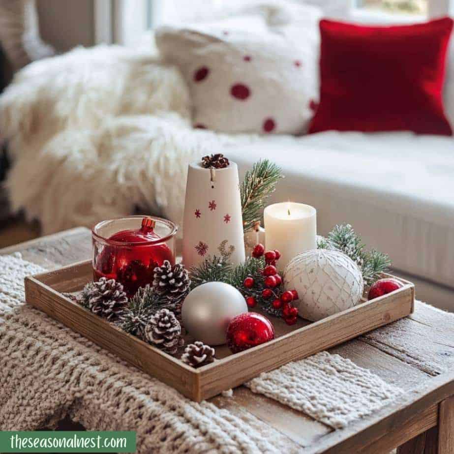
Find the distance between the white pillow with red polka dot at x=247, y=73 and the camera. roughly 2.68 m
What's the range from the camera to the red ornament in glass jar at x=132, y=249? roughly 1.53 m
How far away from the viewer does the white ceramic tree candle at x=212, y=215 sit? roughly 1.58 m
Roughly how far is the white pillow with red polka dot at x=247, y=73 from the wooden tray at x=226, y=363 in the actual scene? roughly 1.43 m
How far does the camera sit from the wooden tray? roughly 1.37 m
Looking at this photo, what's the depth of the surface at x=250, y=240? roughly 1.74 m
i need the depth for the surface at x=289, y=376 roughly 1.40 m
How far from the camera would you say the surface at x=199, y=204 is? roughly 1.58 m
